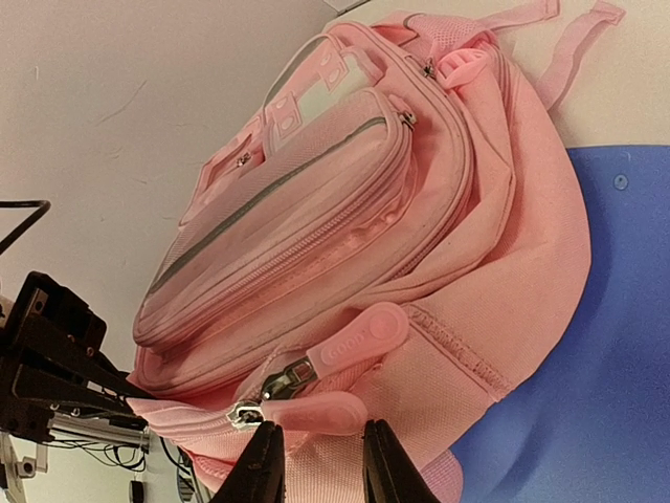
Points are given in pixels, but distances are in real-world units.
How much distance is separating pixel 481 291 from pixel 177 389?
0.158 metres

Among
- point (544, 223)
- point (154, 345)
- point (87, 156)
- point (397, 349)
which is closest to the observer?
point (397, 349)

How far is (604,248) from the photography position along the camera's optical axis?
0.146 m

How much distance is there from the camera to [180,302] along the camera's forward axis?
0.190 meters

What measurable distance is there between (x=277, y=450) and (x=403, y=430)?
49 mm

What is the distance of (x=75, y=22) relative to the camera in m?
0.429

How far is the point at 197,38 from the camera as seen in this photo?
0.543 metres

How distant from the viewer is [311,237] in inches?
5.96

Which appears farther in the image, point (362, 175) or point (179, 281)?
point (179, 281)

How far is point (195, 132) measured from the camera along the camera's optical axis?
598 mm

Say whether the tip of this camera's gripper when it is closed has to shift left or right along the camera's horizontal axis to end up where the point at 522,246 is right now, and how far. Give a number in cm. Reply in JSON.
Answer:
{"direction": "right", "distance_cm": 7.7}

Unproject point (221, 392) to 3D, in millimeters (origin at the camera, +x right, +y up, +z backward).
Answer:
(-53, -70, -166)

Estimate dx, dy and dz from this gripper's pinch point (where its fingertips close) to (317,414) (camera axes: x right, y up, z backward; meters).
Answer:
(-0.005, 0.005, -0.001)

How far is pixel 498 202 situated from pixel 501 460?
0.444 ft

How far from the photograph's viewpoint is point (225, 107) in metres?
0.609

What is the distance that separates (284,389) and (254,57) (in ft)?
2.156

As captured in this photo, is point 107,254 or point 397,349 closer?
point 397,349

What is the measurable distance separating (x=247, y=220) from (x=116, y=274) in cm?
53.7

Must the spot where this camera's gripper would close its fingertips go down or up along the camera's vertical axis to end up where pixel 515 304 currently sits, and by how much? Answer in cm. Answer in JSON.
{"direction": "up", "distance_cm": 3.2}

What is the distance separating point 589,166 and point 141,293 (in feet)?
2.297

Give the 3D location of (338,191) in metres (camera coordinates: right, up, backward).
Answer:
(0.005, 0.026, -0.151)

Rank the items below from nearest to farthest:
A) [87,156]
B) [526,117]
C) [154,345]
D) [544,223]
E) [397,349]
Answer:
[397,349] < [544,223] < [526,117] < [154,345] < [87,156]

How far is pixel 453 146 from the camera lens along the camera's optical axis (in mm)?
158

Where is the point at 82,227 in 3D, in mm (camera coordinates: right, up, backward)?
(-440, 44, -545)

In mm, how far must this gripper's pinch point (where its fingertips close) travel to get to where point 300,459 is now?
18

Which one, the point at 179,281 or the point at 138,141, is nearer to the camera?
the point at 179,281

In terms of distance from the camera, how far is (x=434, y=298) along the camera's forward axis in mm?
123
